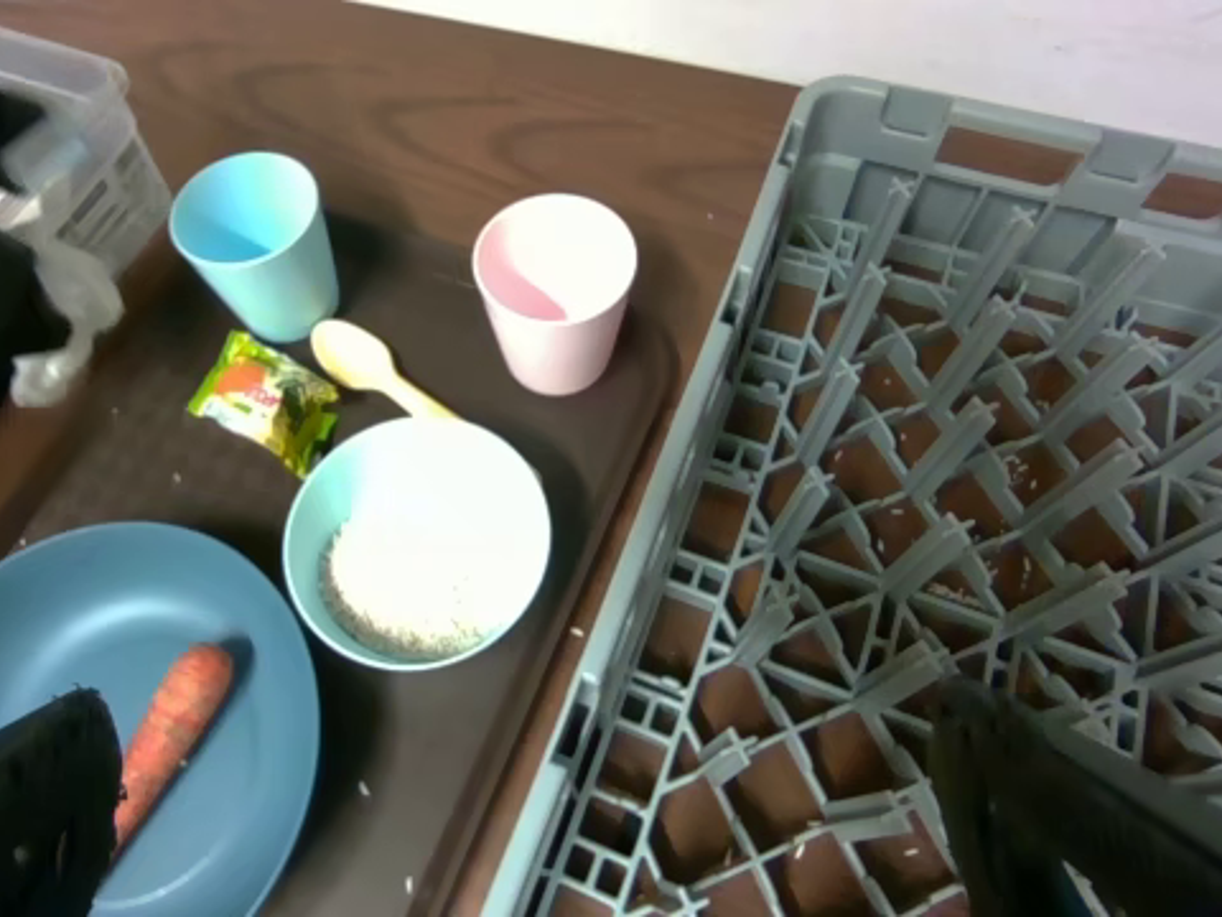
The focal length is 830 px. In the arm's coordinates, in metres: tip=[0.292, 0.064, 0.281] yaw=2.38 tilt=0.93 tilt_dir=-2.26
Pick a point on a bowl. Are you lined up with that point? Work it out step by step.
Bowl: at (426, 480)
Spot straight below the gripper: (572, 862)
Gap right in the picture ~ -0.066 m
Gap up in the picture ~ 0.169 m
Picture right, in the arm's axes = (cos(yaw), sin(yaw)) = (cos(2.38), sin(2.38)) = (-0.724, 0.690)
Picture up, in the arm's axes = (-sin(yaw), cos(yaw)) = (-0.690, -0.724)
Move = gap right * picture right + gap up * picture up = -0.066 * (-0.724, 0.690) + 0.169 * (-0.690, -0.724) = (-0.069, -0.168) m
Goal = tip + move = (0.292, 0.064) + (-0.069, -0.168) = (0.223, -0.104) m
Length of the move = sqrt((-0.069)**2 + (-0.168)**2) = 0.182 m
Lined up (within 0.02 m)? 0.182 >= 0.02, so no
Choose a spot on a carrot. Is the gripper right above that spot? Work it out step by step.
Carrot: at (194, 686)
Spot straight below the gripper: (572, 862)
Gap right in the picture ~ -0.165 m
Gap up in the picture ~ 0.070 m
Picture right, in the arm's axes = (cos(yaw), sin(yaw)) = (cos(2.38), sin(2.38)) = (-0.724, 0.690)
Picture up, in the arm's axes = (-sin(yaw), cos(yaw)) = (-0.690, -0.724)
Move = gap right * picture right + gap up * picture up = -0.165 * (-0.724, 0.690) + 0.070 * (-0.690, -0.724) = (0.071, -0.165) m
Goal = tip + move = (0.292, 0.064) + (0.071, -0.165) = (0.363, -0.101) m
Length of the move = sqrt(0.071**2 + (-0.165)**2) = 0.180 m
Lined up (within 0.02 m)? 0.180 >= 0.02, so no
